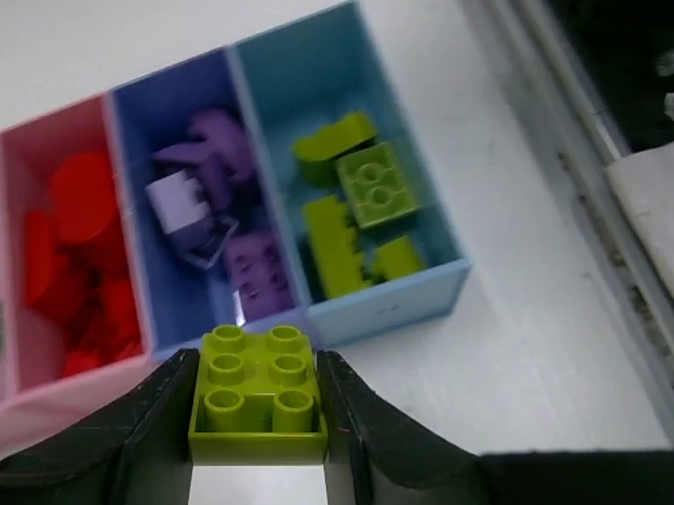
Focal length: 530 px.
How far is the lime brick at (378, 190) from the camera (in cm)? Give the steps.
Actual size ≈ 4.5 cm
Edge pixels: (362, 149), (390, 219)
Size in pixels = sqrt((390 - 362)^2 + (219 - 149)^2) = 75 px
Depth = focal length * actual size / size in pixels = 530 * 4.5 / 75 = 31.8 cm
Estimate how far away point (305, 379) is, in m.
0.132
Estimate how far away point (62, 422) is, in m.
0.305
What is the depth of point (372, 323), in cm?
27.5
